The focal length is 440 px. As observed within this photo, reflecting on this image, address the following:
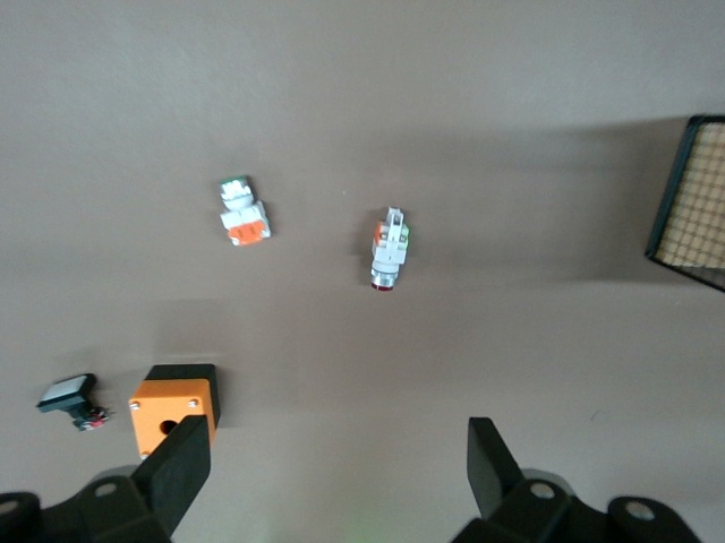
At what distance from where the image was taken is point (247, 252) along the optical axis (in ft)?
1.515

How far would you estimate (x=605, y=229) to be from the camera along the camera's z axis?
1.604 ft

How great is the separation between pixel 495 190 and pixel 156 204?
346 mm

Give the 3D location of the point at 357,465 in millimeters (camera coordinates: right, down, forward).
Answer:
(-11, 249, 576)

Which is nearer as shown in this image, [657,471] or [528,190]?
[528,190]

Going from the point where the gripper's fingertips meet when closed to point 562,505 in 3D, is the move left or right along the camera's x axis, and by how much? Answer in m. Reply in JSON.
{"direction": "right", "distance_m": 0.055}

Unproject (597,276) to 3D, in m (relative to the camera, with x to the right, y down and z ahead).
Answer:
(0.270, 0.000, 0.509)

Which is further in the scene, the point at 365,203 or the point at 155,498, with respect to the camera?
the point at 365,203

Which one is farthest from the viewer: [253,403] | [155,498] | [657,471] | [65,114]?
[657,471]

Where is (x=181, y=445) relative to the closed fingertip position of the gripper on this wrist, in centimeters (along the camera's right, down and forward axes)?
(-4.4, -1.2, -3.5)

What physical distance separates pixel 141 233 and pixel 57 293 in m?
0.115

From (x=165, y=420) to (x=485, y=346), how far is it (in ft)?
1.205

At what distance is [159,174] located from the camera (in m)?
0.426

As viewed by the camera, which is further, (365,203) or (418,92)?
(365,203)

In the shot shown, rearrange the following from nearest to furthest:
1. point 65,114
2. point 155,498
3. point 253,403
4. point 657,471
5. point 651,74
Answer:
point 155,498, point 65,114, point 651,74, point 253,403, point 657,471

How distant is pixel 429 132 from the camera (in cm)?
43.6

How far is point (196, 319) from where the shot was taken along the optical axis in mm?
482

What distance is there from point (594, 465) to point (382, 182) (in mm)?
502

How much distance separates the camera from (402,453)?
575 mm

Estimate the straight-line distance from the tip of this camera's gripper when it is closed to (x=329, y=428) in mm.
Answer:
408

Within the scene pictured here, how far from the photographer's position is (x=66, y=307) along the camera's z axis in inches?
18.24

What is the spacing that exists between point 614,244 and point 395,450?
1.206 feet

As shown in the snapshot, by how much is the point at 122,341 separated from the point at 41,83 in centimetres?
26.3

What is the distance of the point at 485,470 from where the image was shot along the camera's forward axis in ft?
0.416

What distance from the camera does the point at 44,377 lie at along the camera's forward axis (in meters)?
0.490

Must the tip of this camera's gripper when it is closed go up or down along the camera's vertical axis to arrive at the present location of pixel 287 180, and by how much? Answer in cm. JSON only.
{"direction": "up", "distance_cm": 15.8}

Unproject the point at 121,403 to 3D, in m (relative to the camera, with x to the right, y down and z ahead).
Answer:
(-0.287, 0.149, 0.511)
